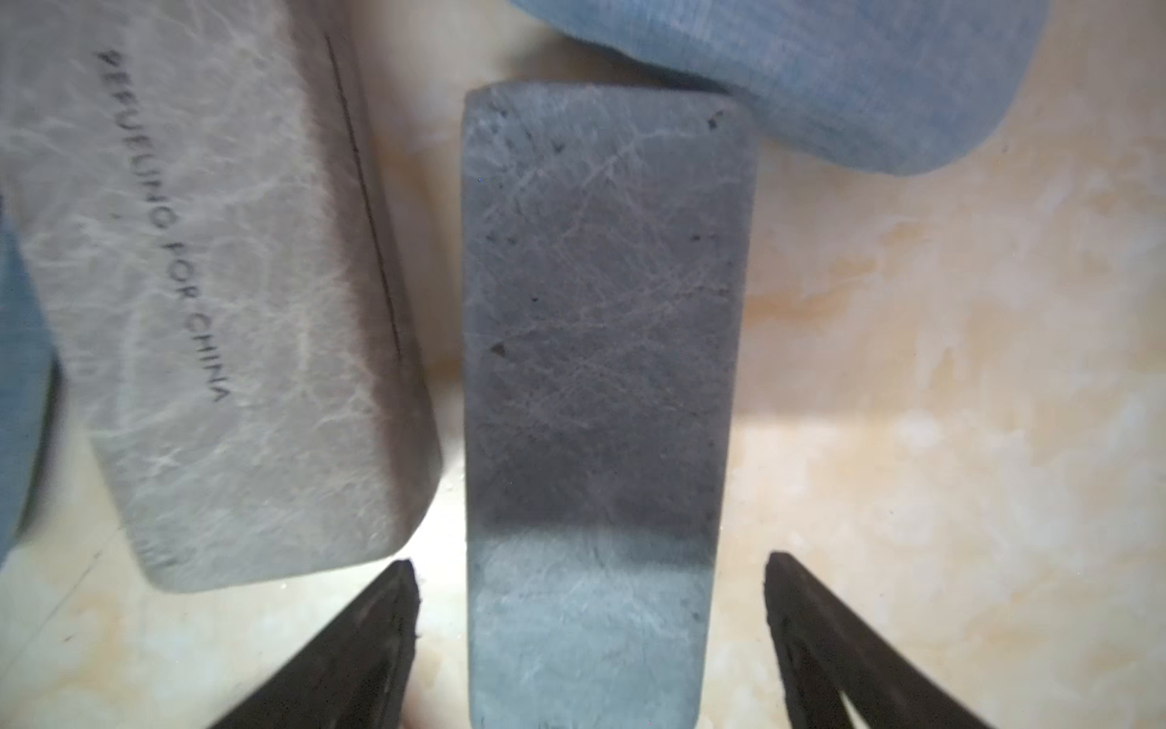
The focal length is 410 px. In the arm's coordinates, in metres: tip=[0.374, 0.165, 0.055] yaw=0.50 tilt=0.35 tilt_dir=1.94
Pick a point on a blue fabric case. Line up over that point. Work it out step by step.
Blue fabric case: at (820, 63)
Spot straight below the gripper: (585, 569)
Offset right in the picture ≈ 0.051 m
Offset up in the picture ≈ 0.112 m
Picture right, in the arm's axes = (cos(yaw), sin(yaw)) = (cos(0.50), sin(0.50)) = (0.878, 0.479)
Picture up, in the arm's axes = (-sin(yaw), cos(yaw)) = (-0.479, 0.878)
Move = offset right × picture right + offset up × picture up = 0.051 × (0.878, 0.479) + 0.112 × (-0.479, 0.878) = (-0.009, 0.123) m
New position = tip + move = (0.374, 0.165) + (-0.009, 0.123) = (0.365, 0.288) m
Length of the move = √((-0.009)² + 0.123²) = 0.123 m
Lined up already (within 0.02 m)? 0.123 ≥ 0.02, so no
